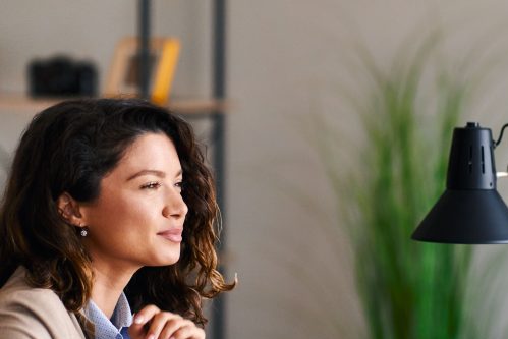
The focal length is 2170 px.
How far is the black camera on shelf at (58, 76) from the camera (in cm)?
470.8
